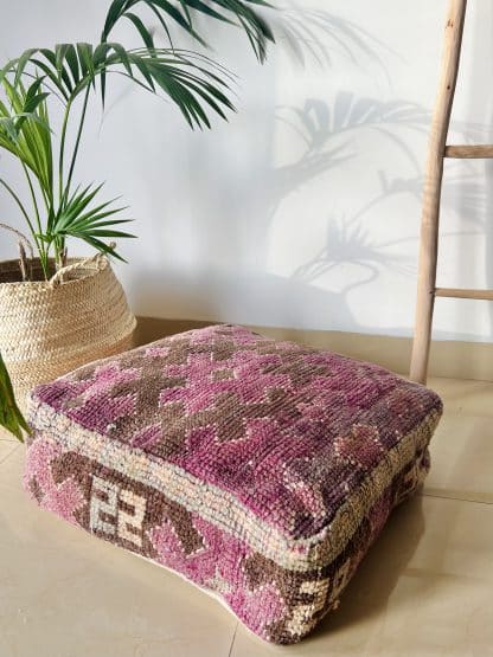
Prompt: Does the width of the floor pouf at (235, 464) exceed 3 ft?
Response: no

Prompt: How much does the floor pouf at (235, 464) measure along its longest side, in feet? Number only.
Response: 2.4

